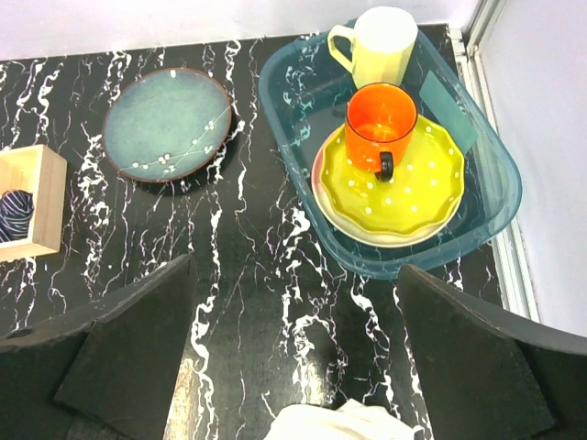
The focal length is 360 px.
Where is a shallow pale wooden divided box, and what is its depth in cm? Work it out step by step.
Pixel: (35, 178)
Opposite edges: (33, 146), (33, 256)
Size in the image = 256 - 146 = 110 px
True size ≈ 16.9 cm
Distance from the camera = focal length · true size / size in the image = 360 · 16.9 / 110 = 55.3 cm
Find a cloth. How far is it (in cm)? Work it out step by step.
Pixel: (355, 421)
Opposite edges: (274, 419), (398, 419)
Size in the image = 398 - 274 = 124 px
True size ≈ 14.7 cm
Distance from the camera = focal length · true size / size in the image = 360 · 14.7 / 124 = 42.7 cm
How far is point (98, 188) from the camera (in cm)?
56.9
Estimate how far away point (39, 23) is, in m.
0.62
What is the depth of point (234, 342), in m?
0.47
